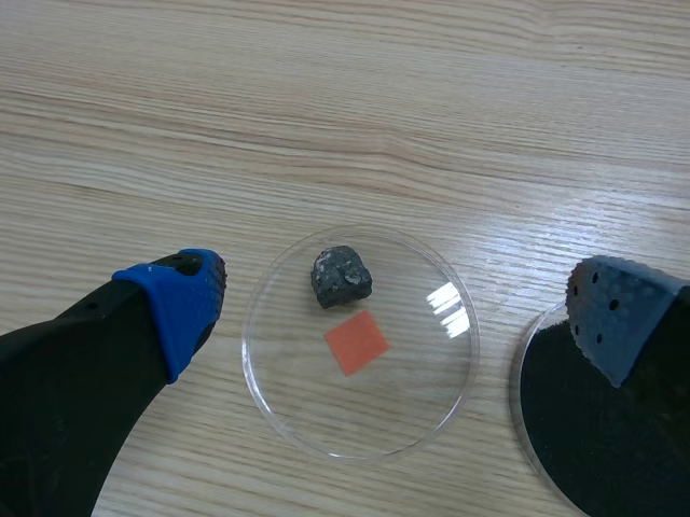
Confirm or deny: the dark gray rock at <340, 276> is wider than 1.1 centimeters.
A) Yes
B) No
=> A) Yes
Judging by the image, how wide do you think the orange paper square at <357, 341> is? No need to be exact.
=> 2 centimeters
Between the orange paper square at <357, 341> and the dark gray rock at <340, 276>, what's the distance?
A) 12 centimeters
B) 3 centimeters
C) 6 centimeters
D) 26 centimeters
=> B) 3 centimeters
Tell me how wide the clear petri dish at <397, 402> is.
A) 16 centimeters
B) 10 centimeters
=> B) 10 centimeters
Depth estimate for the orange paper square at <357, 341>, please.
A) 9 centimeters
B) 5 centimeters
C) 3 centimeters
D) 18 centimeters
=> D) 18 centimeters
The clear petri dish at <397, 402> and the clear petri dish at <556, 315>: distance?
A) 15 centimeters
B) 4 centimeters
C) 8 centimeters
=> C) 8 centimeters
